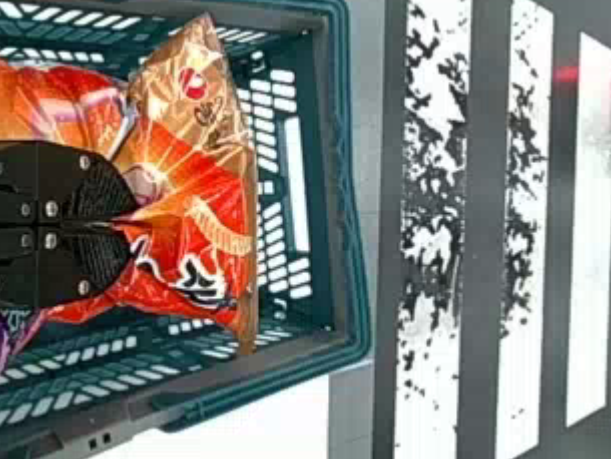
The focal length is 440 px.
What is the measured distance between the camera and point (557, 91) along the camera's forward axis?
2386mm

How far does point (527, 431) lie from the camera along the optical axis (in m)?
2.32

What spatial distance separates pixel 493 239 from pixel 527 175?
0.43 metres

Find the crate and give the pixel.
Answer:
[325,187]

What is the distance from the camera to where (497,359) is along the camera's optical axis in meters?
2.11

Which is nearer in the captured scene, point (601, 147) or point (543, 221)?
point (543, 221)

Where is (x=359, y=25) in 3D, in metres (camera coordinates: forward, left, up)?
(1.493, -0.182, 0.701)

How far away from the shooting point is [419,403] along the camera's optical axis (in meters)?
1.76

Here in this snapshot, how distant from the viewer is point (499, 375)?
2128 mm

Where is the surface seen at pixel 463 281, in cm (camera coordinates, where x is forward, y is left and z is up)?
(191.8, -67.3, -22.3)

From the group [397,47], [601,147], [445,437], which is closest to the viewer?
[397,47]

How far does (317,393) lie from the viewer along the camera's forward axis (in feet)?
1.47

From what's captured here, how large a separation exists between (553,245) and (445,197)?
987 mm

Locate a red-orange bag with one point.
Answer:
(199, 201)

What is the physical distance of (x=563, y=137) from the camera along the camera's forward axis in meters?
2.45

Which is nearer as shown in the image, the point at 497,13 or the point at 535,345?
the point at 497,13

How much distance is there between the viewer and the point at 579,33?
99.39 inches

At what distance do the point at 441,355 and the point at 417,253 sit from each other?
18.26 inches

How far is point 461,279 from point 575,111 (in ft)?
4.47
